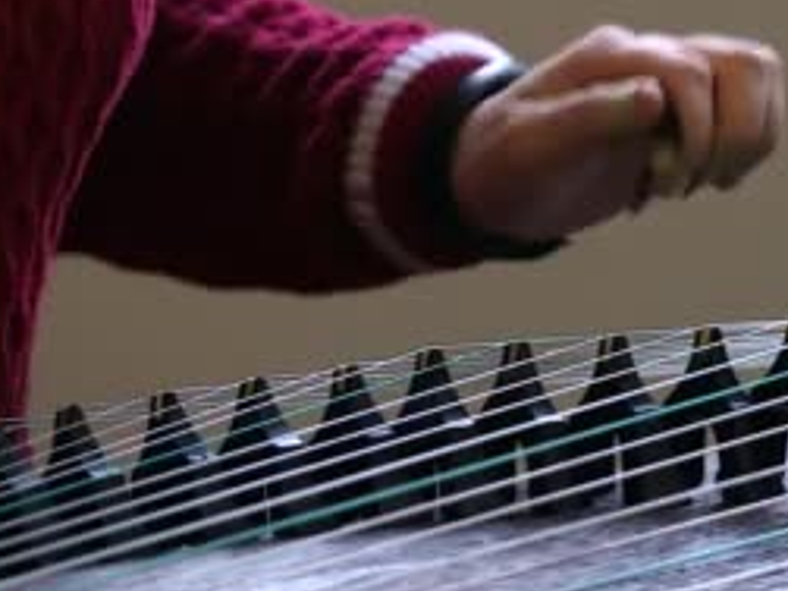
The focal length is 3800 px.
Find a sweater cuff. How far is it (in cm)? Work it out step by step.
Pixel: (403, 146)
Opposite edges: (390, 262), (431, 36)
Apparent size = √((431 − 390)² + (262 − 36)²) = 230 px
Actual size ≈ 8.5 cm
Depth = focal length × actual size ÷ apparent size = 3800 × 8.5 ÷ 230 = 140.4 cm
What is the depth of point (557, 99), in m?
1.304
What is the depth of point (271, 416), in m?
1.181
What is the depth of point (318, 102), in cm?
143.2
